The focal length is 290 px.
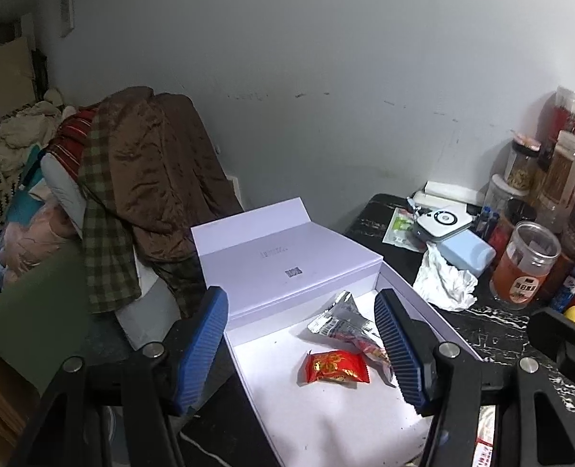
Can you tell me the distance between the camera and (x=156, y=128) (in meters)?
0.632

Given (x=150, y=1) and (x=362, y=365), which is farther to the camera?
(x=150, y=1)

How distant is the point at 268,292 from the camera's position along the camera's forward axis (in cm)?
33.8

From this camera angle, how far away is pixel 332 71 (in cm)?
53.2

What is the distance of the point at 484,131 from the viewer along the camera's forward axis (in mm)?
426

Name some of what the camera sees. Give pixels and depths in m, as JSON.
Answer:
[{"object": "crumpled tissue", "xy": [445, 280], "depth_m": 0.388}, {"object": "white open box", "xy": [337, 432], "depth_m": 0.246}, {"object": "red snack packet", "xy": [336, 368], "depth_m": 0.275}, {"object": "white gadget", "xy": [442, 223], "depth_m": 0.425}, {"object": "silver foil packet", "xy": [347, 325], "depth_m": 0.301}]

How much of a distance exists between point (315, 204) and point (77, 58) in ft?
5.294

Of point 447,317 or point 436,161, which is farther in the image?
point 436,161

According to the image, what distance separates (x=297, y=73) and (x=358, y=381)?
0.595 metres

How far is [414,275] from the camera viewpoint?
41.5 centimetres

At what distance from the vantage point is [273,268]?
394 millimetres

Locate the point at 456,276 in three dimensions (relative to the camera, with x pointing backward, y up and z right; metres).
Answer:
(-0.394, -0.070, 0.259)

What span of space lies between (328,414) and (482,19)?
0.621 metres

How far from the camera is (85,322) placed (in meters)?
0.766

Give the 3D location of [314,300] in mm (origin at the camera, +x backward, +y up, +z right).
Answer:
(-349, -81, 32)

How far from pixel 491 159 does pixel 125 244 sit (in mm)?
793

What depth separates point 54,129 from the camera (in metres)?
1.275

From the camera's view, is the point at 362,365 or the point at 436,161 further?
the point at 436,161
